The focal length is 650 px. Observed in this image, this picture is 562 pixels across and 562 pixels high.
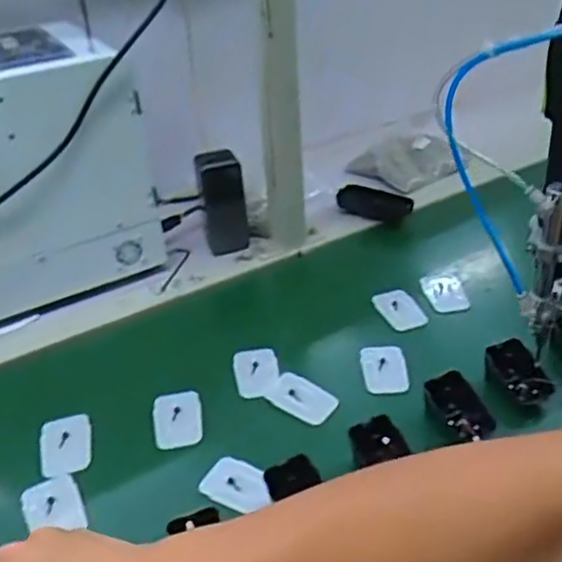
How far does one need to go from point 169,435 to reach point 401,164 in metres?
0.61

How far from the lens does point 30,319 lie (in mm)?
794

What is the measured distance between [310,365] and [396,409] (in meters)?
0.10

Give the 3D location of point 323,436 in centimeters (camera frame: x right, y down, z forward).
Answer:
(4.1, 15.0, 62.6)

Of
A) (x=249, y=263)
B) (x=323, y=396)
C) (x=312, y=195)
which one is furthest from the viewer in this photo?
(x=312, y=195)

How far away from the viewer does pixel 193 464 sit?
651 millimetres

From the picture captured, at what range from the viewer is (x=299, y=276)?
2.806 feet

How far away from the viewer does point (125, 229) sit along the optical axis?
799mm

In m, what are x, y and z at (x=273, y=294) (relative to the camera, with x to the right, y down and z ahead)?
(-0.010, 0.016, 0.815)

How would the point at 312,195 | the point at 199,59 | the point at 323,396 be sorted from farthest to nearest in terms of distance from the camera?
the point at 312,195 > the point at 199,59 > the point at 323,396

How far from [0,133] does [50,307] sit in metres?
0.23

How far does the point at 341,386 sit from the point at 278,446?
0.09 m

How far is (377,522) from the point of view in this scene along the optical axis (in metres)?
0.34

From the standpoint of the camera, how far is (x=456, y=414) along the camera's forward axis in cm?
60.3

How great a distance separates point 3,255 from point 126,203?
0.495 feet

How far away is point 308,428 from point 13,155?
0.41 m

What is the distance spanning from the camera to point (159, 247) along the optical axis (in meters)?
0.84

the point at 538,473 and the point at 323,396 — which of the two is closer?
the point at 538,473

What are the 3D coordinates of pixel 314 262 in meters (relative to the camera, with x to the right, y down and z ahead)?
(0.046, -0.025, 0.874)

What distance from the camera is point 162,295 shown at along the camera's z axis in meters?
0.82

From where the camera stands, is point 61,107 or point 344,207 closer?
point 61,107

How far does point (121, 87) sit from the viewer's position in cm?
71.2

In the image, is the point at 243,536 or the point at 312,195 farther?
the point at 312,195
